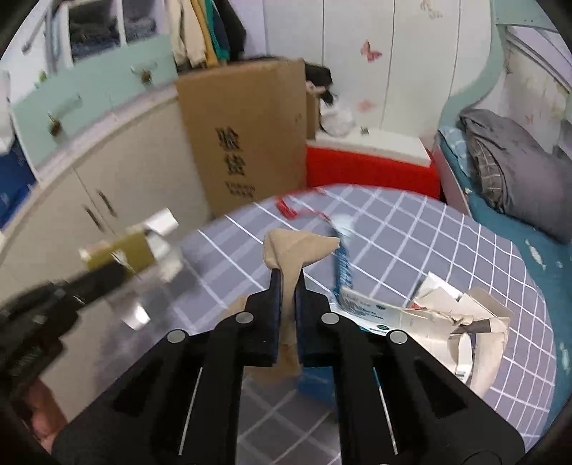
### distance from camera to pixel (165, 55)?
63.3 centimetres

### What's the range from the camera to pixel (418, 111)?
104.1 centimetres

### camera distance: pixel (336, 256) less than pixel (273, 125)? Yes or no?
yes

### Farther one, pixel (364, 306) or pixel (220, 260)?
pixel (220, 260)

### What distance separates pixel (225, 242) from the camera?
23.9 centimetres

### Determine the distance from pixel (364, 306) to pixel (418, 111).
135.8 centimetres

